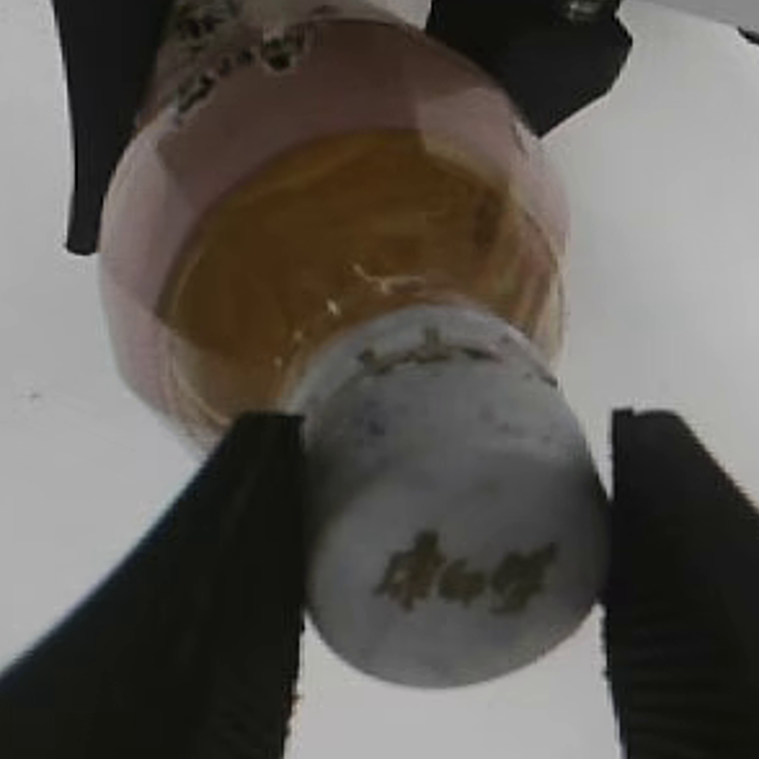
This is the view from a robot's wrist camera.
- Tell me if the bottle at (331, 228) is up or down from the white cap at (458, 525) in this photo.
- up
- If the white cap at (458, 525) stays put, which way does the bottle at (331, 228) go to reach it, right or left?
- right
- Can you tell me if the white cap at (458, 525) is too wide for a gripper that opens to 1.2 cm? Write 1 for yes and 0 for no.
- 1
